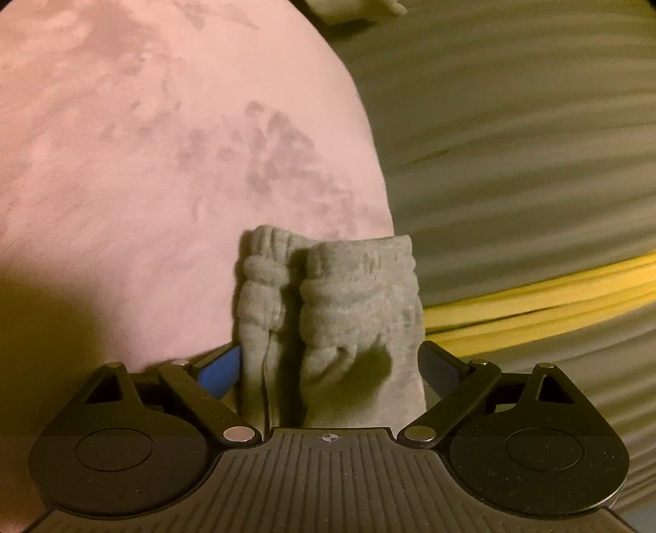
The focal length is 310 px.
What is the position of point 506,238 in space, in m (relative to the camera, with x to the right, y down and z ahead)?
(0.660, -0.128, 1.026)

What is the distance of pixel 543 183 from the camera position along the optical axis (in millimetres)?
927

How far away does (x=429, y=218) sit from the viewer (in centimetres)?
113.8

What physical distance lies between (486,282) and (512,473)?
118.6 centimetres

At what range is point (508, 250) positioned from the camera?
102.9 cm

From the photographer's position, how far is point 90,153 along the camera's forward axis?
93 millimetres

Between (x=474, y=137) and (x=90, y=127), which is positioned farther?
(x=474, y=137)

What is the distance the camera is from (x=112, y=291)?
99 millimetres

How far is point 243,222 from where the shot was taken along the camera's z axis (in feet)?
0.583

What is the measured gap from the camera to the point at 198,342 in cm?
13.2

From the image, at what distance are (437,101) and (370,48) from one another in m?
0.426

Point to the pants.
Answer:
[332, 304]

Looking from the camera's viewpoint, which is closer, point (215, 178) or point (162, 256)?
point (162, 256)

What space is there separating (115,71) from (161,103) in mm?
36

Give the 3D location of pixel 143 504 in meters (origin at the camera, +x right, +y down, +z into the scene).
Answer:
(-0.033, 0.041, 0.034)

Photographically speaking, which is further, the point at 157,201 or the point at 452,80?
the point at 452,80

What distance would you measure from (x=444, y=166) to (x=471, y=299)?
0.534 meters

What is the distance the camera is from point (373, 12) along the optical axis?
90.1 cm
